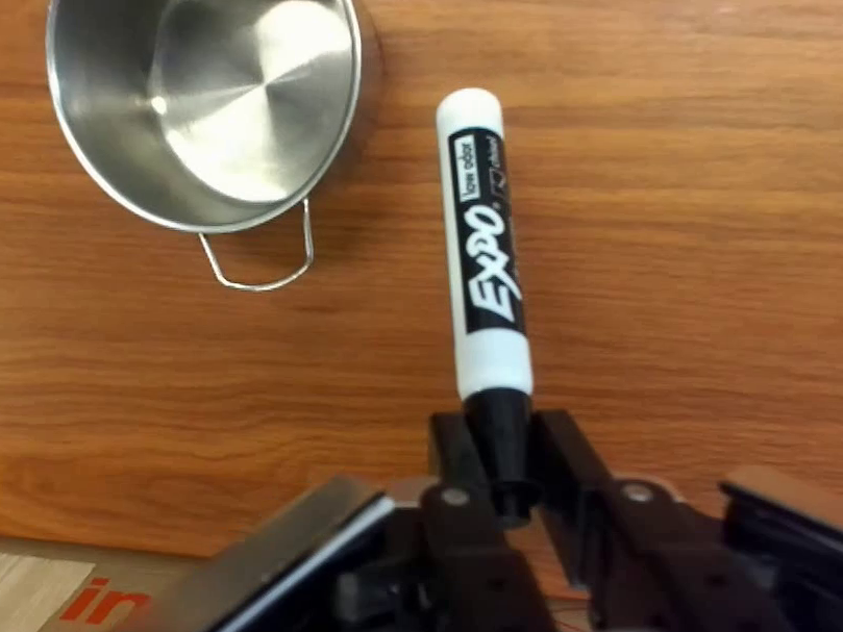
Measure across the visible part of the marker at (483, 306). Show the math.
Real size ≈ 1.6 cm
Edges: (451, 309), (521, 303)
Size in pixels = √((521 - 451)² + (309 - 303)²) = 70 px
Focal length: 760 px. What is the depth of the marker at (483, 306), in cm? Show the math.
Depth = focal length · real size / size in pixels = 760 · 1.6 / 70 = 17.4 cm
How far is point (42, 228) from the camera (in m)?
0.32
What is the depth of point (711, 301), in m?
0.29
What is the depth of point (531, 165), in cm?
28.6
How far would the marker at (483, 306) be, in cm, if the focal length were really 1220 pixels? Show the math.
Depth = focal length · real size / size in pixels = 1220 · 1.6 / 70 = 27.9 cm
